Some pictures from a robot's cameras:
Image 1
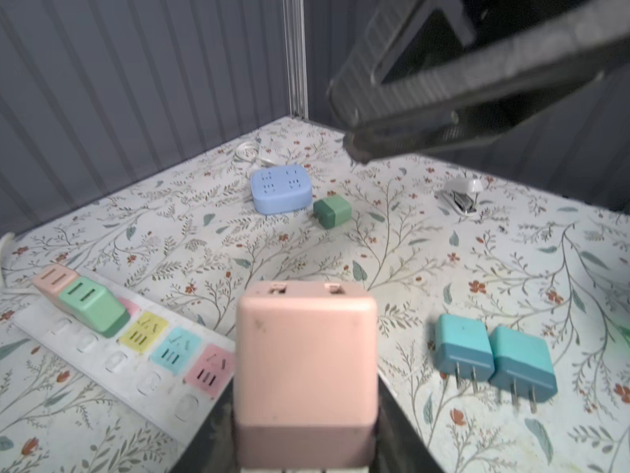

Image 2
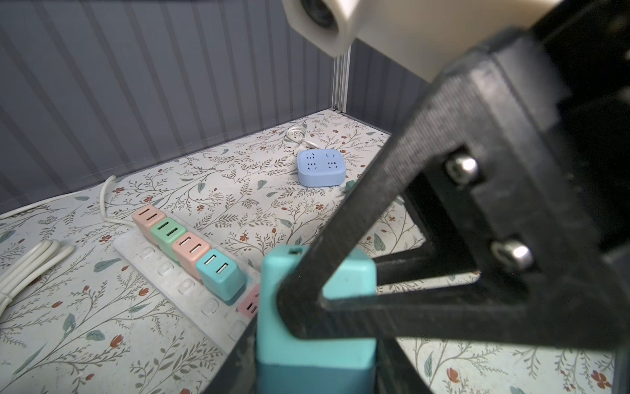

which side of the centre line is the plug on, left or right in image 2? Left.
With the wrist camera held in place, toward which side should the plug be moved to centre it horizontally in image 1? Left.
